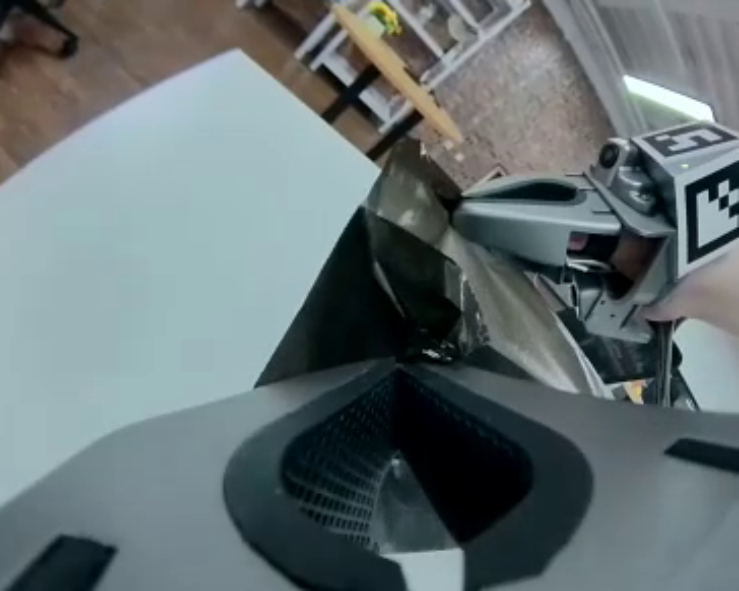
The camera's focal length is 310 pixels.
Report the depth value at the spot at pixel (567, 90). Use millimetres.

approximately 2828 millimetres

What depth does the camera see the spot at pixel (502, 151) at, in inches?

approximately 139.7 inches

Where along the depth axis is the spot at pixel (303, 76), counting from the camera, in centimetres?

approximately 214.9 centimetres

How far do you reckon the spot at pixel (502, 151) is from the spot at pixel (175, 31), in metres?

approximately 3.852 metres

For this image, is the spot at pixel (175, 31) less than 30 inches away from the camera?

no

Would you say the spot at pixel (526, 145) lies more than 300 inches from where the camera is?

no

